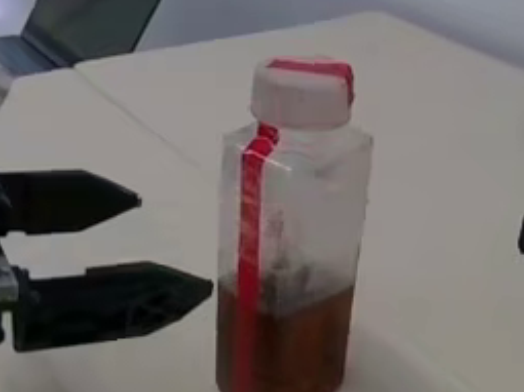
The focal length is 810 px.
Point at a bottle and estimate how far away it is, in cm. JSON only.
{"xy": [298, 165], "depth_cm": 29.8}
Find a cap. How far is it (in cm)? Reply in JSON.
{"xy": [298, 93], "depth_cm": 29.4}
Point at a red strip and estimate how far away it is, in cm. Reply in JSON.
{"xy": [262, 144], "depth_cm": 30.4}
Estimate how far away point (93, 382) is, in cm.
37.2
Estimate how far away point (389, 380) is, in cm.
37.3
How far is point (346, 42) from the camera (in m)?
0.802
